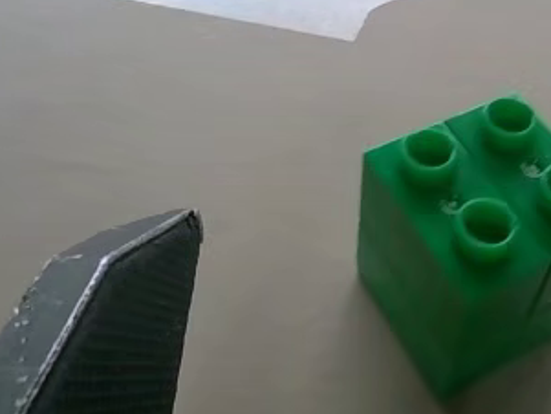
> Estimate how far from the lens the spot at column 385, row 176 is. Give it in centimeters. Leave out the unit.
10.0
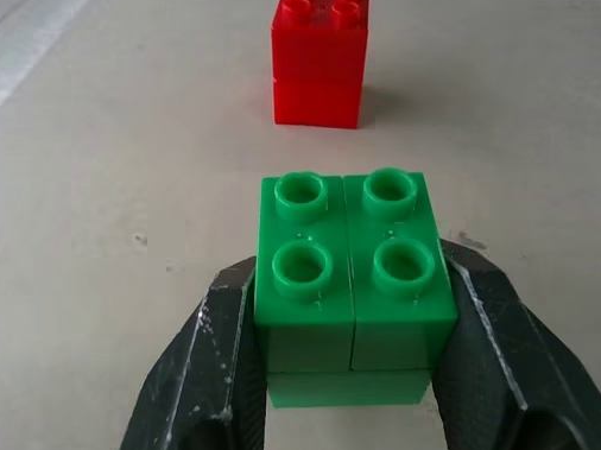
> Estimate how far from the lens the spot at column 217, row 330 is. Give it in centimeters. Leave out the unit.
6.9
